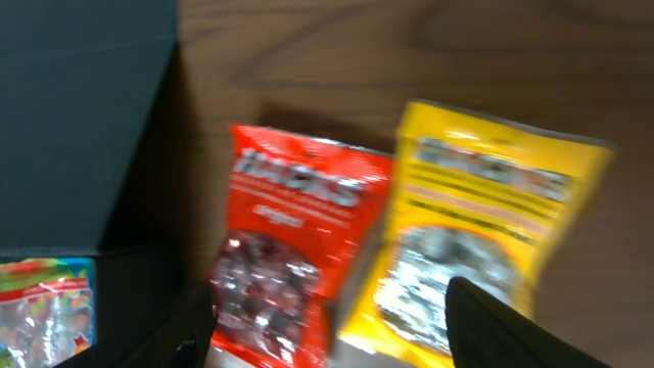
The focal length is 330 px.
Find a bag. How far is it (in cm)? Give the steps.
Position in the image: (308, 182)
Edges: (223, 243), (352, 262)
Size in the image = √((352 - 223)² + (262 - 243)²) = 130 px
Real size ≈ 9.0 cm
Distance from the camera = focal length · real size / size in the image = 330 · 9.0 / 130 = 22.8 cm
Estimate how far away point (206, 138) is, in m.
0.265
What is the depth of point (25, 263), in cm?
26.3
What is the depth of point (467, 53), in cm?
23.3
